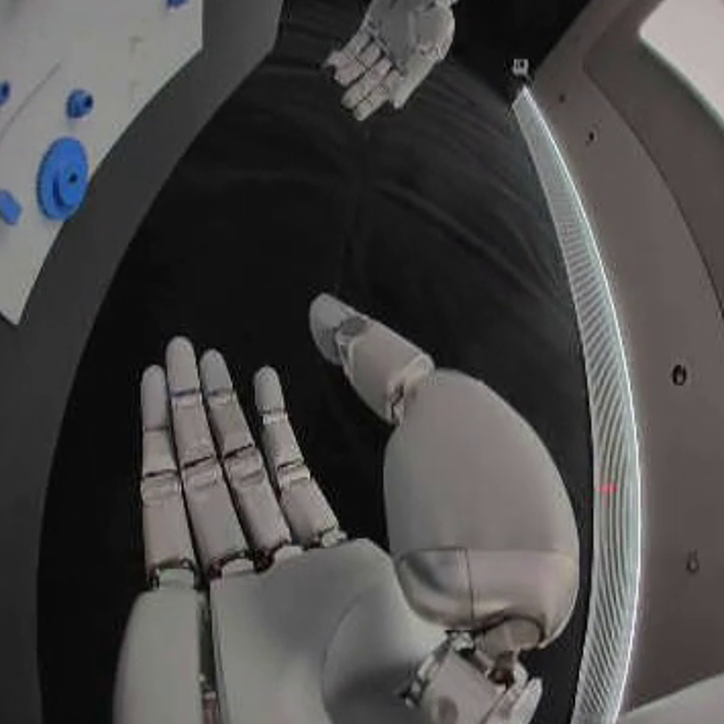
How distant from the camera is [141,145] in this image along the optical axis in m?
0.250

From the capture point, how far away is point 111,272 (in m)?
0.263

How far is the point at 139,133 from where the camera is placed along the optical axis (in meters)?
0.237

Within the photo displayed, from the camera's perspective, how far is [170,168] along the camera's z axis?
0.345 metres
